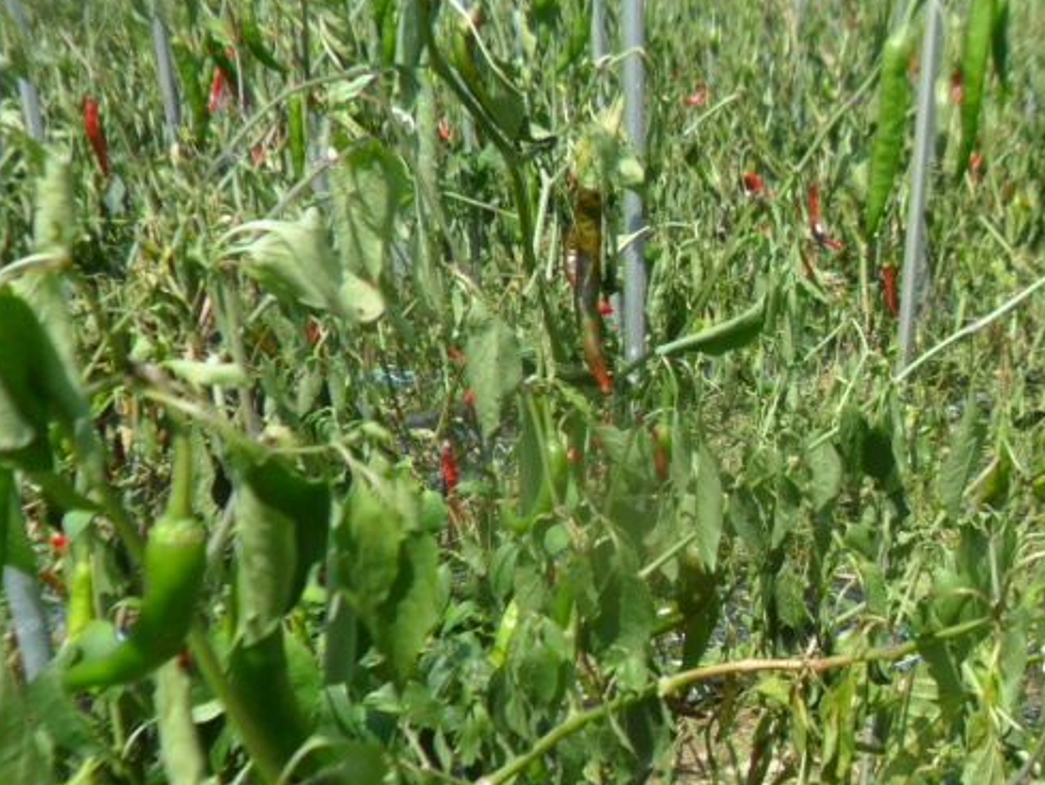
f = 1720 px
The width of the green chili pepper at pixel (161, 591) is 2 cm.
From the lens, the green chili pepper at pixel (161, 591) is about 56 cm away.
